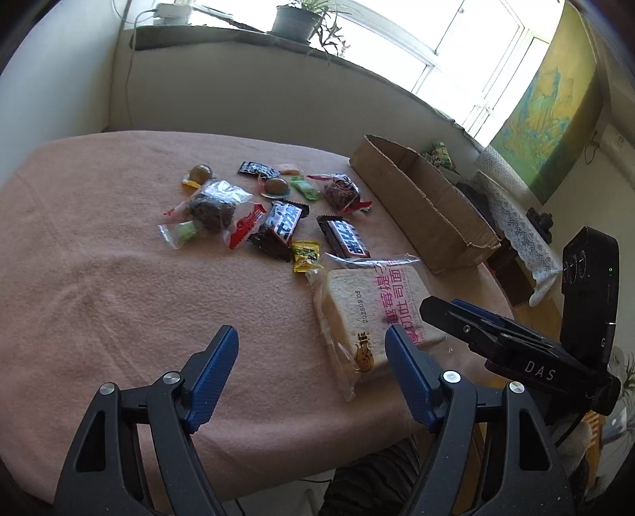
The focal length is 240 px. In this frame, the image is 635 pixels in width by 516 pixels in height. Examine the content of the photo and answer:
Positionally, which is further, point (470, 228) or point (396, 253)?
point (470, 228)

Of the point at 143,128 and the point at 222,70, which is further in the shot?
the point at 143,128

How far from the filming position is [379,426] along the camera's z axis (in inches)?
5.61

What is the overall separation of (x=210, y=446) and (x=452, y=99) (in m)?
2.260

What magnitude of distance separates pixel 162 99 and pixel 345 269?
2.383 feet

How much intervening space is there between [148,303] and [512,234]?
4.386ft

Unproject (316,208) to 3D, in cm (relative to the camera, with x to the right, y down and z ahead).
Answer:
(0.4, -6.5, 28.2)

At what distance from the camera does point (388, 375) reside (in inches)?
6.77

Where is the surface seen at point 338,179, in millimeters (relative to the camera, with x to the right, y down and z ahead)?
(30, -101, 280)

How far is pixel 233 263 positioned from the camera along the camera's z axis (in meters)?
0.190

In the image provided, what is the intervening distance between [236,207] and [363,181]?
24.0 centimetres

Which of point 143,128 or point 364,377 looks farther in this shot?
point 143,128

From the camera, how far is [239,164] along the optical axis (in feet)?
0.942

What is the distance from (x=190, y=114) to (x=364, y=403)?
78.3 centimetres

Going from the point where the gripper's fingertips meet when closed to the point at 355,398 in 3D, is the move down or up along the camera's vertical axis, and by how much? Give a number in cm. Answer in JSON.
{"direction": "down", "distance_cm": 6.0}

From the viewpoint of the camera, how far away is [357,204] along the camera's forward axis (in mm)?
284

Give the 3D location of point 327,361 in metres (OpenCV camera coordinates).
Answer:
(0.010, 0.070, 0.165)

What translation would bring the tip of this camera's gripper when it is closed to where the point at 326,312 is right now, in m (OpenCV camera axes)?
(0.009, -0.001, 0.037)

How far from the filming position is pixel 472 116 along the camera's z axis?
1517mm

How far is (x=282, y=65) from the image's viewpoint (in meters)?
0.522

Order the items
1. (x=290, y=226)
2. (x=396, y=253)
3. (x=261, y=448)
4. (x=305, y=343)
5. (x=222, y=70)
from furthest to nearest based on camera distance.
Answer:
(x=222, y=70), (x=396, y=253), (x=290, y=226), (x=305, y=343), (x=261, y=448)

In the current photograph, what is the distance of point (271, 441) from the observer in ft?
0.377

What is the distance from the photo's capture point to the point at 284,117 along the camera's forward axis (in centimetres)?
66.4

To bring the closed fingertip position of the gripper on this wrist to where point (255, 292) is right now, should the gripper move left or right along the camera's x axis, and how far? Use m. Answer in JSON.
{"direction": "left", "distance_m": 0.043}

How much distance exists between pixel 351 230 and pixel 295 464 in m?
0.211

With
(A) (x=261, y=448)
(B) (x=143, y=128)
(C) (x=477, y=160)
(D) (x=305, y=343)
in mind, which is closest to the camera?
(A) (x=261, y=448)

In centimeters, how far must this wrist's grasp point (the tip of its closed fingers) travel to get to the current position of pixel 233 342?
4.4
